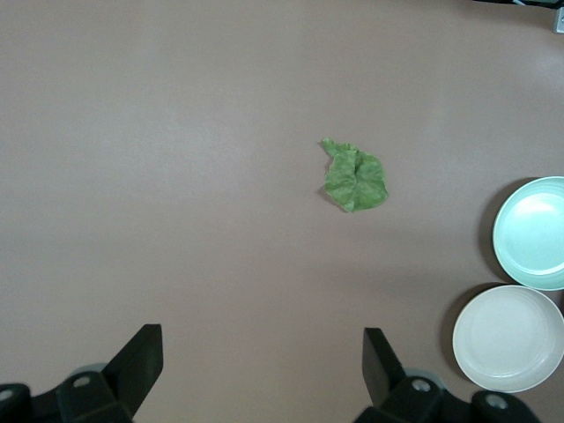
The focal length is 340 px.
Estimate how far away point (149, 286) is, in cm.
61.4
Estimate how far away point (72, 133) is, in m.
0.60
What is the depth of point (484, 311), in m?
0.61
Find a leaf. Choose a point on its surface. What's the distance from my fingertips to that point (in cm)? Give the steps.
Where the fingertips would meet: at (263, 344), depth ≈ 16.4 cm
Leaf: at (355, 180), depth ≈ 59.1 cm
Ahead = object depth − fingertip depth = 59.1 − 16.4 = 42.7 cm
Right of the fingertips ≈ 13.3 cm
Down from the fingertips ≈ -12.3 cm
Distance = √(ahead² + right² + down²) = √(42.7² + 13.3² + (-12.3)²) = 46.4 cm
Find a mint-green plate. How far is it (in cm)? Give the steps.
Pixel: (530, 220)
Edge pixels: (528, 183), (528, 285)
Size in the image = 285 − 183 = 102 px
Actual size ≈ 18.0 cm
Depth = focal length × actual size / size in the image = 340 × 18.0 / 102 = 60.0 cm
